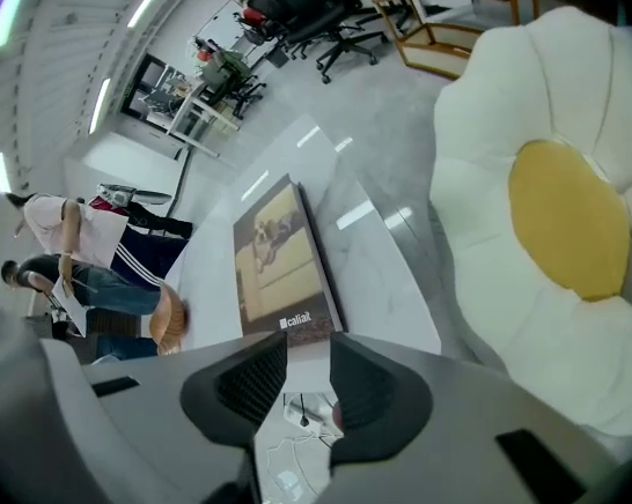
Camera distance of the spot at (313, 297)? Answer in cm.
18.9
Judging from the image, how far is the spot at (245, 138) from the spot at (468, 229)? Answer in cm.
215.0
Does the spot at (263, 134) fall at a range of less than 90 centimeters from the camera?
Nope
